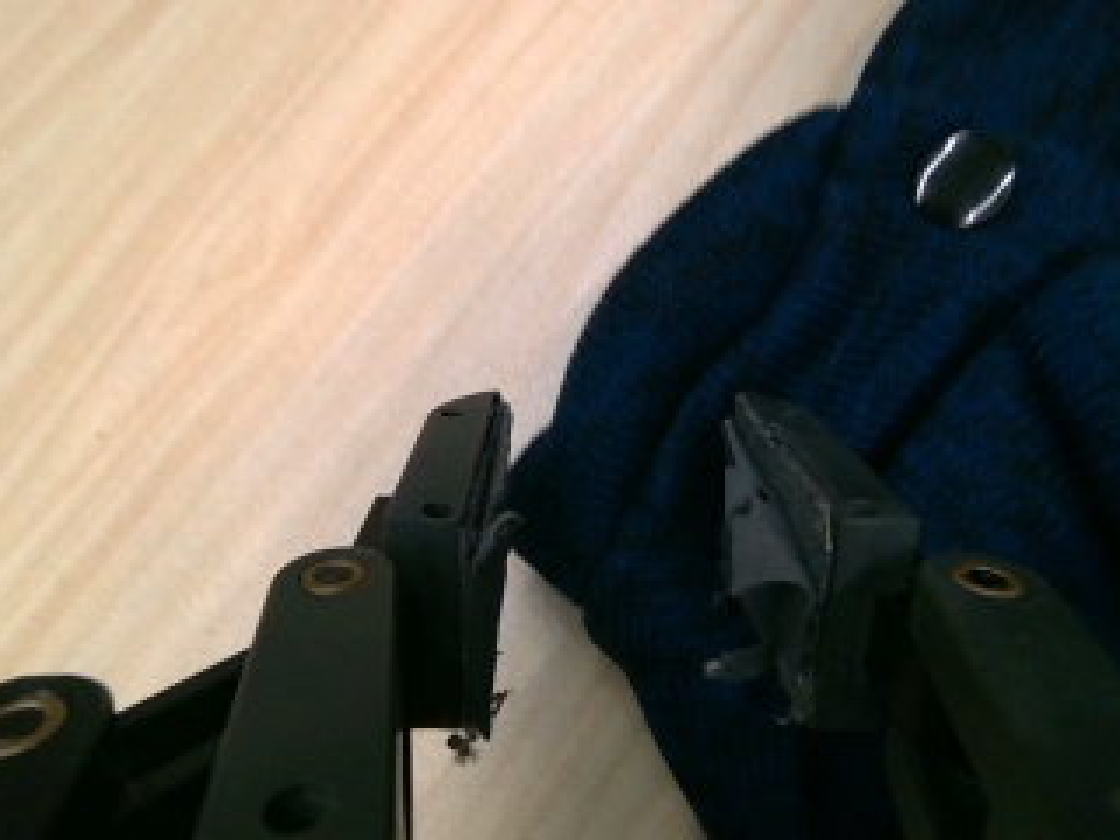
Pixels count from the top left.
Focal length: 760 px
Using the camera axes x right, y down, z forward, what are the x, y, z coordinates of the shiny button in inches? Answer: [2.2, -1.3, 3.9]
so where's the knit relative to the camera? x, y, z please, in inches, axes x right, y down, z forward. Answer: [2.4, -0.1, 3.7]
